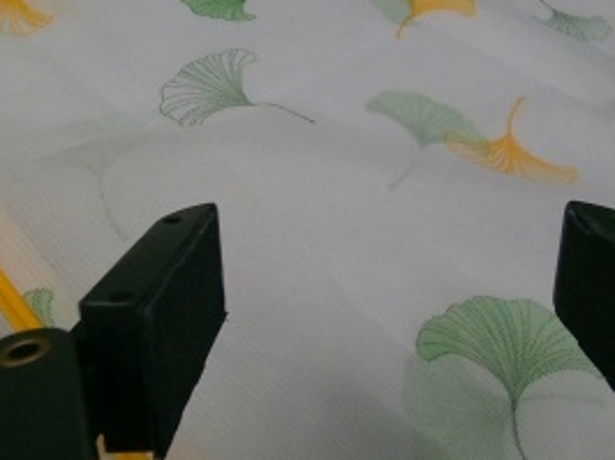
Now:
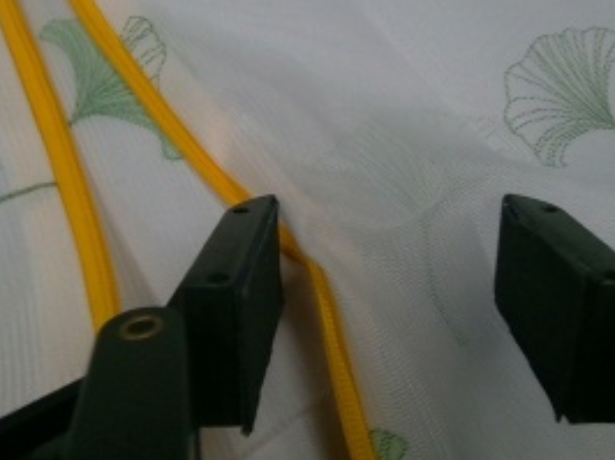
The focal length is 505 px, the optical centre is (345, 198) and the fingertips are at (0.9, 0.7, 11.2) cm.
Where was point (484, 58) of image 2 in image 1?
[147, 78]
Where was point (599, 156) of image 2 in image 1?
[230, 119]
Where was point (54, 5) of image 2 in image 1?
out of view
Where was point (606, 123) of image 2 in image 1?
[241, 102]
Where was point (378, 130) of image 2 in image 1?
[66, 131]
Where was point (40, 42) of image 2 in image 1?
out of view
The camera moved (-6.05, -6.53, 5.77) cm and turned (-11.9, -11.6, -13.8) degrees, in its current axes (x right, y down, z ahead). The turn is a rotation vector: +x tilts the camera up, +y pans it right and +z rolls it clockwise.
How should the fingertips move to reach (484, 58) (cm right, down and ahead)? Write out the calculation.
Match in image 1: (147, 78)
Lens distortion: small
With the camera's turn undone = (147, 78) rotated by (11.9, 11.6, 13.8) degrees = (293, -64)
Parallax in x = 293 - 484 = -191 px
Pixels from centre = 293 - 345 = -52 px
Depth = (focal length × move right - pixels from centre × move ahead) / parallax = (505 × (-6.05) - (-52) × 5.77) / (-191) = (-3055.25 - (-300.04)) / (-191) = -2755.21 / (-191) = 14.4 cm
Right of the camera = (x - centre x) × depth / focal length = (484 - 345) × 14.4 / 505 = 4.0 cm
Down from the camera = (y - centre y) × depth / focal length = (58 - 198) × 14.4 / 505 = -4.0 cm
From the fingertips = (right, down, depth) - fingertips = (4.0, -4.0, 14.4) - (0.9, 0.7, 11.2) = (3.1, -4.7, 3.2) cm
Between the fingers? no
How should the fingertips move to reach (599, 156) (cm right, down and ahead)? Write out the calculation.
Match in image 1: (230, 119)
Lens distortion: small
With the camera's turn undone = (230, 119) rotated by (11.9, 11.6, 13.8) degrees = (366, -4)
Parallax in x = 366 - 599 = -233 px
Pixels from centre = 366 - 345 = 21 px
Depth = (focal length × move right - pixels from centre × move ahead) / parallax = (505 × (-6.05) - 21 × 5.77) / (-233) = (-3055.25 - 121.17) / (-233) = -3176.42 / (-233) = 13.6 cm
Right of the camera = (x - centre x) × depth / focal length = (599 - 345) × 13.6 / 505 = 6.8 cm
Down from the camera = (y - centre y) × depth / focal length = (156 - 198) × 13.6 / 505 = -1.1 cm
From the fingertips = (right, down, depth) - fingertips = (6.8, -1.1, 13.6) - (0.9, 0.7, 11.2) = (5.9, -1.8, 2.4) cm
Between the fingers? no
